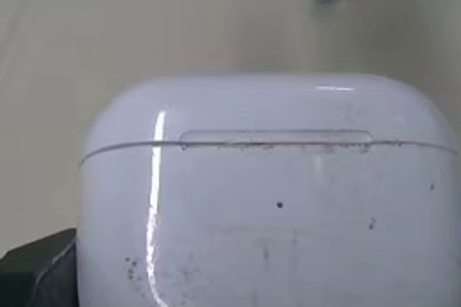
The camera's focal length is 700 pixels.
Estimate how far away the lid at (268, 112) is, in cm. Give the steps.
Physical size: about 4.6 cm
Edge pixels: (100, 117), (437, 109)
Apparent size = sqrt((437 - 100)^2 + (117 - 109)^2) = 337 px
Depth = focal length * physical size / apparent size = 700 * 4.6 / 337 = 9.6 cm
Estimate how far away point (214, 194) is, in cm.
8.5
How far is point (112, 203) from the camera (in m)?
0.088
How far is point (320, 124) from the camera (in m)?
0.089
